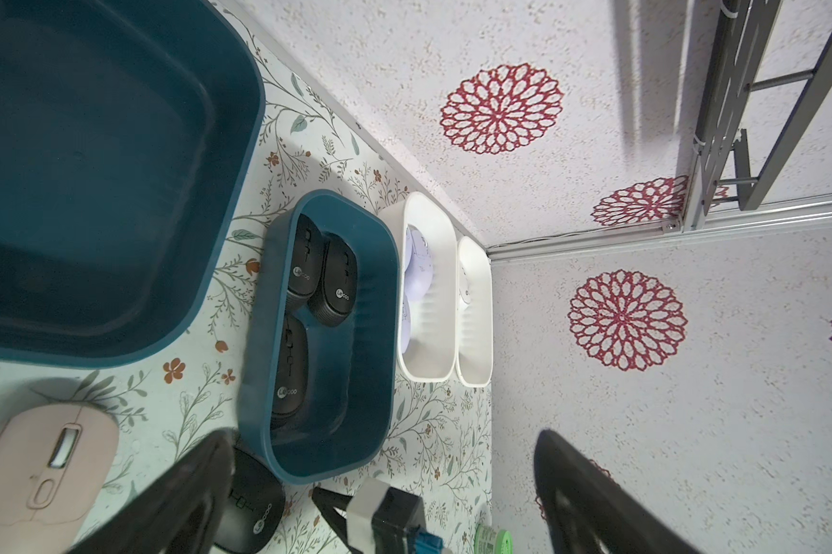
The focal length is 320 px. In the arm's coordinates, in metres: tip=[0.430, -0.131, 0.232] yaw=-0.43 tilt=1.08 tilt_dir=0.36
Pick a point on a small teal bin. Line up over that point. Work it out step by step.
Small teal bin: pixel (331, 437)
Going straight down, the gripper lands at: (137, 383)
Offset right in the image ≈ 0.182 m
Offset up in the image ≈ -0.071 m
Image right, in the arm's axes = (cos(yaw), sin(yaw)) = (cos(-0.43), sin(-0.43)) = (0.909, -0.417)
Image up, in the arm's axes = (-sin(yaw), cos(yaw)) = (0.417, 0.909)
Move = offset right × image right + offset up × image up = 0.182 × (0.909, -0.417) + (-0.071) × (0.417, 0.909) = (0.136, -0.140) m
New position = tip + move = (0.430, -0.131) + (0.136, -0.140) = (0.566, -0.271) m
Distance to move = √(0.136² + (-0.140)²) = 0.195 m
Lined up to begin with (within 0.02 m)? 0.195 ≥ 0.02, so no
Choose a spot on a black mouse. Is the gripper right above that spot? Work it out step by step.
Black mouse: pixel (331, 302)
Going straight down, the gripper lands at: (137, 383)
Offset right in the image ≈ 0.159 m
Offset up in the image ≈ 0.065 m
Image right, in the arm's axes = (cos(yaw), sin(yaw)) = (cos(-0.43), sin(-0.43)) = (0.909, -0.417)
Image up, in the arm's axes = (-sin(yaw), cos(yaw)) = (0.417, 0.909)
Move = offset right × image right + offset up × image up = 0.159 × (0.909, -0.417) + 0.065 × (0.417, 0.909) = (0.172, -0.007) m
New position = tip + move = (0.430, -0.131) + (0.172, -0.007) = (0.602, -0.138) m
Distance to move = √(0.172² + (-0.007)²) = 0.172 m
Lined up (within 0.02 m)? 0.172 ≥ 0.02, so no
